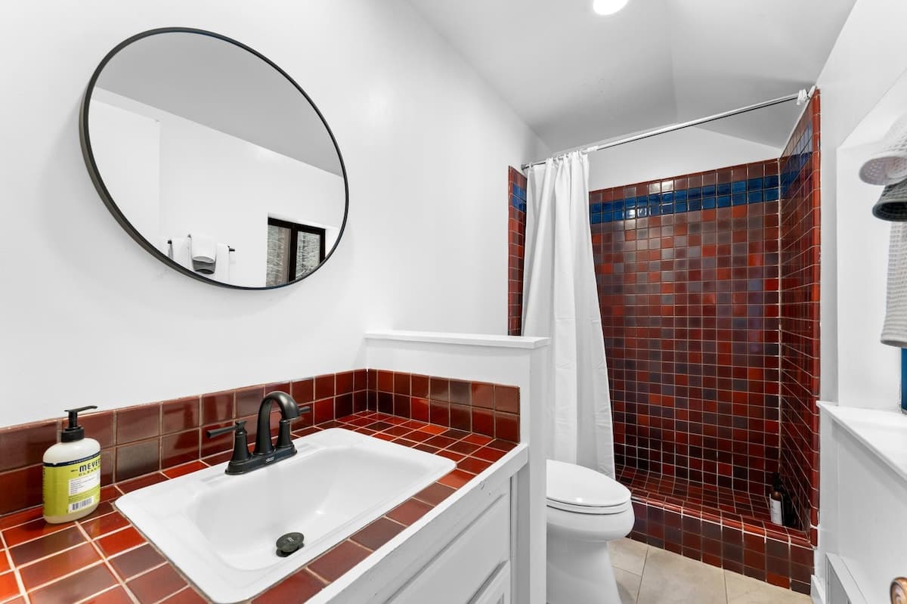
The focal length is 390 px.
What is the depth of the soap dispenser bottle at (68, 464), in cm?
66.8
